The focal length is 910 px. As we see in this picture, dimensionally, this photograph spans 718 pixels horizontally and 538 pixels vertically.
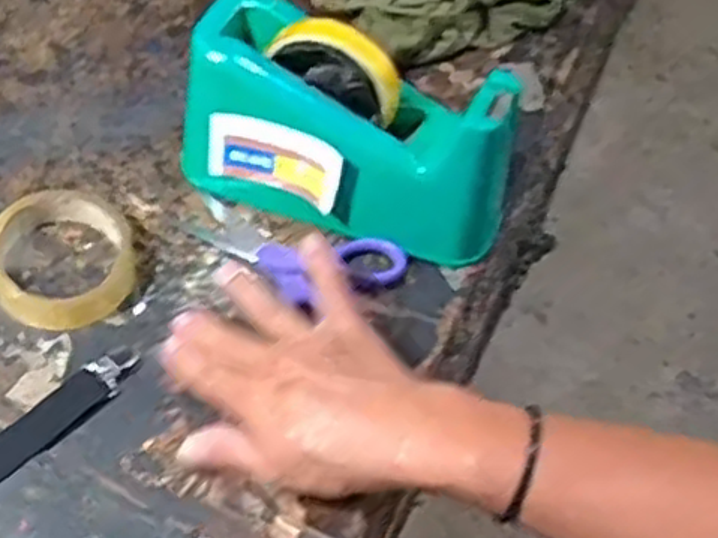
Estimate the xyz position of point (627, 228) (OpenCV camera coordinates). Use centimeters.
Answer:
(41.4, -5.3, 161.8)

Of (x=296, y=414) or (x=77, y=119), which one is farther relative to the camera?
(x=77, y=119)

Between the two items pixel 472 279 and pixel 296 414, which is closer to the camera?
pixel 296 414

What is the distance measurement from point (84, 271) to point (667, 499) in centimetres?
34.7

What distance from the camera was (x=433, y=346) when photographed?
0.56m

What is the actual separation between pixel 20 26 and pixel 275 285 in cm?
31.1

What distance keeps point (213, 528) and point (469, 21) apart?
408 millimetres

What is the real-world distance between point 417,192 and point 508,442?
0.18m

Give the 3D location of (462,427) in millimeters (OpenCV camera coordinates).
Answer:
(47, 75, 438)

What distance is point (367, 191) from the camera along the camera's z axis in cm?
56.8

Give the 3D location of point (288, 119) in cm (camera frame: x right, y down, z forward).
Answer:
(-4.3, -8.5, 55.2)

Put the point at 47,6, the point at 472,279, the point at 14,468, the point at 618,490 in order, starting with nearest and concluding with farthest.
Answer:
the point at 618,490
the point at 14,468
the point at 472,279
the point at 47,6

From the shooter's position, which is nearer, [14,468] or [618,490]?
[618,490]

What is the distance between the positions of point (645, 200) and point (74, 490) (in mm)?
1345

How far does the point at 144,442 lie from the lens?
0.50 metres

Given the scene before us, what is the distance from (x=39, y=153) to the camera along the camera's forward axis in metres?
0.62

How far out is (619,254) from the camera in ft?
5.23

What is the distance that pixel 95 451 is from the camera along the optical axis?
1.602ft

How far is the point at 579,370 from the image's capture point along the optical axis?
159.4 cm

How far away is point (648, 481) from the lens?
0.42 m

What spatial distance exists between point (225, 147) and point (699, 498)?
0.33m

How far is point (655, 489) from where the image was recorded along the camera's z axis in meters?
0.42

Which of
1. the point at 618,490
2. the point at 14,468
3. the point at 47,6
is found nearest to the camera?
the point at 618,490
